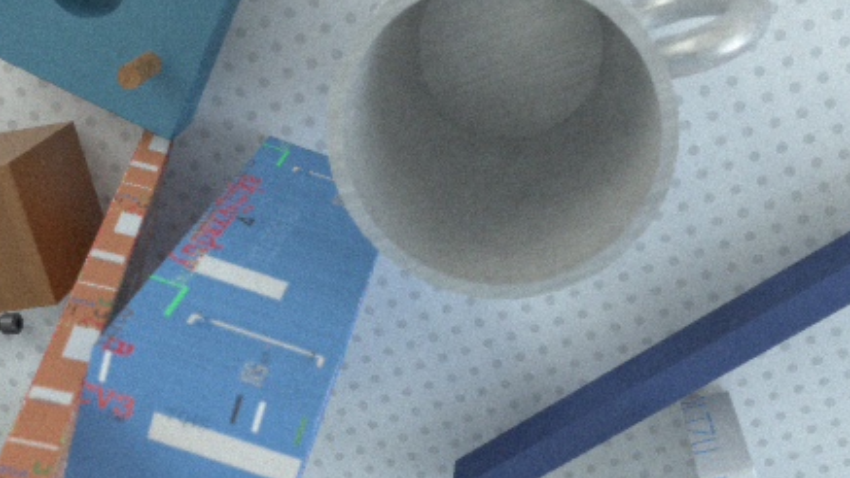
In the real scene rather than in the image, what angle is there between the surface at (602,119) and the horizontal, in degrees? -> 83°
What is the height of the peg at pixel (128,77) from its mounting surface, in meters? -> 0.02 metres
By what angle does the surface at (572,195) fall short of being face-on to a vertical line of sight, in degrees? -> 87°
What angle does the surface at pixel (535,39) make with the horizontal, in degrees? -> 0°
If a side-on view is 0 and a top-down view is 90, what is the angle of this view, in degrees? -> 67°
